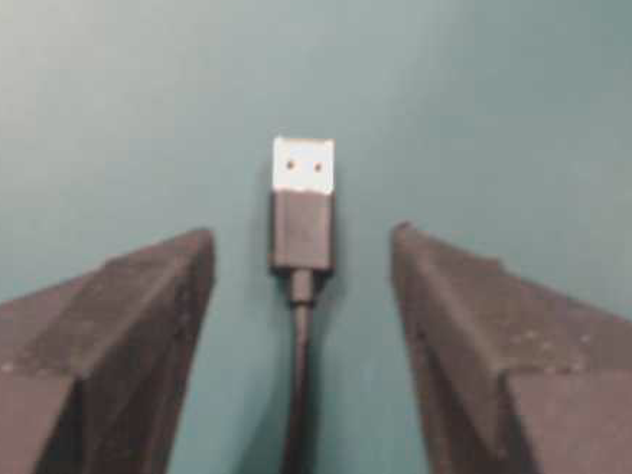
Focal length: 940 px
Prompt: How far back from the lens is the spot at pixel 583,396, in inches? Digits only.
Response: 3.1

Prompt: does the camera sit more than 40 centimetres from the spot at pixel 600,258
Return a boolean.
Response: False

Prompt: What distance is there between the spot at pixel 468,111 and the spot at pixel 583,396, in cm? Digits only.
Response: 12.6

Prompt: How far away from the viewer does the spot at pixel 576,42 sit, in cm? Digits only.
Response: 20.5

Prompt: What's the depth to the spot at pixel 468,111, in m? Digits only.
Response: 0.198

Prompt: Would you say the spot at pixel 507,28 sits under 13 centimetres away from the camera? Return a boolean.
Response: False

